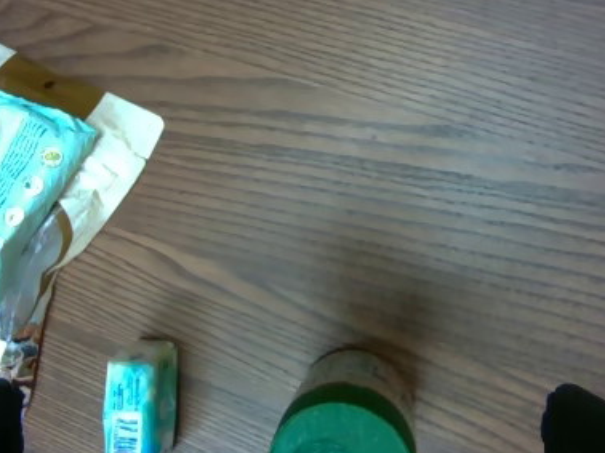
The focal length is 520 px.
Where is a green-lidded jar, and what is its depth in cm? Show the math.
Pixel: (341, 452)
Edge pixels: (277, 428), (412, 428)
Span in the image = 412 - 277 = 135 px
Physical span: about 5.9 cm
Distance = focal length * physical span / span in the image = 520 * 5.9 / 135 = 22.7 cm
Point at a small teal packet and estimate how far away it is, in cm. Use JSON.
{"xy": [138, 413], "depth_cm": 27.9}
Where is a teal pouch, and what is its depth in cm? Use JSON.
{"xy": [15, 148], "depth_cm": 29.4}
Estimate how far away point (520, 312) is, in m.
0.29
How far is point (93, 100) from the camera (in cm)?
32.8
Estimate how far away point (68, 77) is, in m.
0.34
